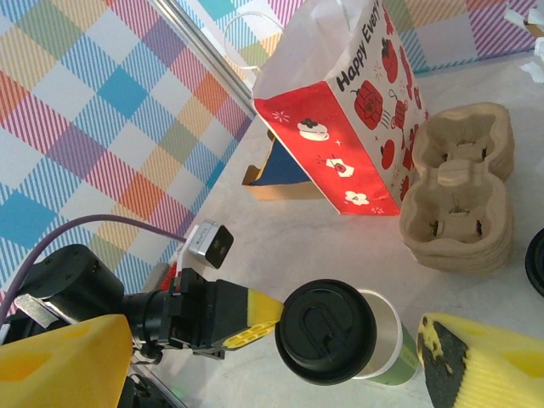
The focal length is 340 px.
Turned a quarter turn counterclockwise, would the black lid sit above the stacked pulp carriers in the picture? No.
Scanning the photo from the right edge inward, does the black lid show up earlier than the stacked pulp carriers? No.
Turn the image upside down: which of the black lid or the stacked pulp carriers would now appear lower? The stacked pulp carriers.
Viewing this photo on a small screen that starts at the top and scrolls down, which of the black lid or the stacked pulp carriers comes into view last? The black lid.
